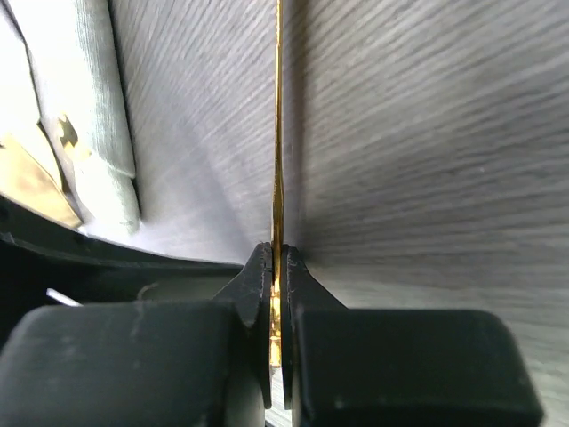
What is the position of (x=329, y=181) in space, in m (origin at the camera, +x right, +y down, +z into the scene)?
(0.014, -0.010, 0.113)

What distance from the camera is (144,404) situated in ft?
0.096

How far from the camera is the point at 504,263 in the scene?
81mm

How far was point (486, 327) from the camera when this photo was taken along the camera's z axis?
0.110 ft

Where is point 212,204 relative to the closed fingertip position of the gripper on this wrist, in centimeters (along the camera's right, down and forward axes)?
(-3.6, -2.3, 3.8)

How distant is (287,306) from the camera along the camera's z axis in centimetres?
8.3

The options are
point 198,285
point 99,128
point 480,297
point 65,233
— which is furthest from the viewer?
point 99,128

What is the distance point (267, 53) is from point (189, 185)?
0.109 metres

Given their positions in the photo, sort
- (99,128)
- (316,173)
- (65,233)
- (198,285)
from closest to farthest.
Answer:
(316,173)
(65,233)
(198,285)
(99,128)

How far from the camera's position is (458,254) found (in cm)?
8.9

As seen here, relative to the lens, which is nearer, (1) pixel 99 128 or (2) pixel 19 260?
(2) pixel 19 260

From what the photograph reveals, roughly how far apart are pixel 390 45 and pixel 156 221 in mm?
247

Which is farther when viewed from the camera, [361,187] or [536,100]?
[361,187]

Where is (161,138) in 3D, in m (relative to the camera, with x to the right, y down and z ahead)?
(-0.072, -0.043, 0.202)

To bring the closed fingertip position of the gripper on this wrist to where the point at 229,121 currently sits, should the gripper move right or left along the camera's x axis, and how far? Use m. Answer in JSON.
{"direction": "left", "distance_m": 0.020}

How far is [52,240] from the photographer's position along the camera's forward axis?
14.0cm

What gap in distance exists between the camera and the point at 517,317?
8.4 cm

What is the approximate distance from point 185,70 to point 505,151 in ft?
0.423

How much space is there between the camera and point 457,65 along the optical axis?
0.231ft

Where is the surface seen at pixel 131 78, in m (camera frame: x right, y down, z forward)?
(-0.088, -0.076, 0.197)

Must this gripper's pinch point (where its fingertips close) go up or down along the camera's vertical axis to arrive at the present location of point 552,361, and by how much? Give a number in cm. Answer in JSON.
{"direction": "down", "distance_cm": 1.8}

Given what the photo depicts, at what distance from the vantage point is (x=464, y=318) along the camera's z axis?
0.112 ft

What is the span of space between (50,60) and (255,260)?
0.579 ft

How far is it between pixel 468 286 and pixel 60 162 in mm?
610

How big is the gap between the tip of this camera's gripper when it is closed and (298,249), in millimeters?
11

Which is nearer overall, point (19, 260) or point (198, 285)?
point (19, 260)

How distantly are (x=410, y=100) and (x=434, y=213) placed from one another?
2.9cm
